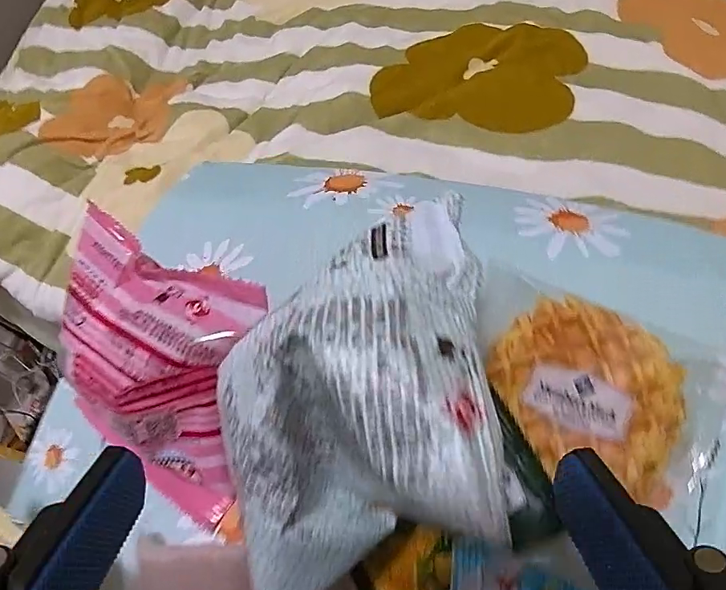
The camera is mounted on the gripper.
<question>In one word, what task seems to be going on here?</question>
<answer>Picking</answer>
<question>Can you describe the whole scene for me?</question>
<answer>Several snack-like packages lie on a light blue surface printed with daisies, with the dark tips of a gripper at the lower edges. A pale, crinkled package is in the middle, with a pink one to its left and a clear one holding a round golden item to its right. Behind them is a striped bedspread with large flowers.</answer>
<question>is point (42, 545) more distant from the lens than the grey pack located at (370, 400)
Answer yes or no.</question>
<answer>no</answer>
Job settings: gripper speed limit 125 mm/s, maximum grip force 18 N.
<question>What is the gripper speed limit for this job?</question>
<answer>The gripper speed limit is 125 mm/s.</answer>
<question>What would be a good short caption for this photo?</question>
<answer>Gripper over assorted snack packages</answer>
